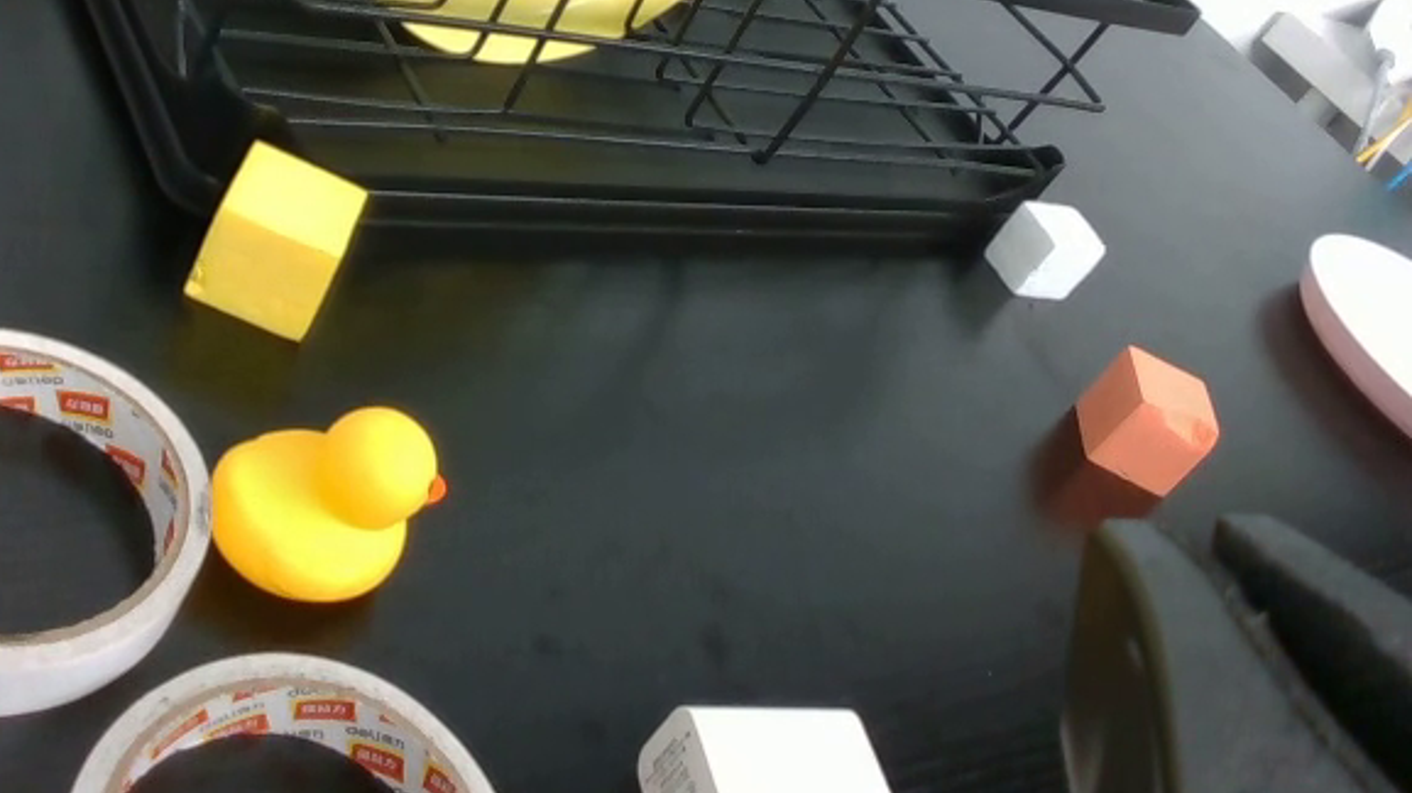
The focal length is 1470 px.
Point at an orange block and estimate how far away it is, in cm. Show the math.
Position in the image: (1148, 419)
Edges: (1120, 476), (1173, 369)
Size in the image = √((1173 - 1120)² + (476 - 369)²) = 119 px
Actual size ≈ 4.9 cm
Depth = focal length · actual size / size in the image = 1470 · 4.9 / 119 = 60.5 cm
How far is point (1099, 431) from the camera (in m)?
0.582
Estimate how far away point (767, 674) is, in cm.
41.4
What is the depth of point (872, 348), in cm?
57.0
